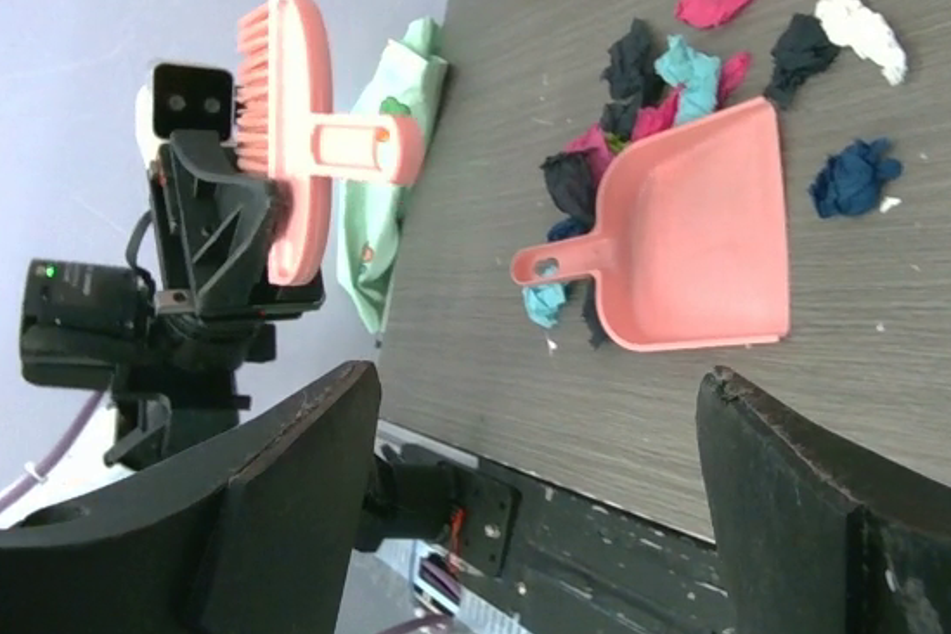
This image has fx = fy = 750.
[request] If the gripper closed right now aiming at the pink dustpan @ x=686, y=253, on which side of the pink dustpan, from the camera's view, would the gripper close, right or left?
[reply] left
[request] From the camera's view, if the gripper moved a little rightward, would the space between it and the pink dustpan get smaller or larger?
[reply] smaller
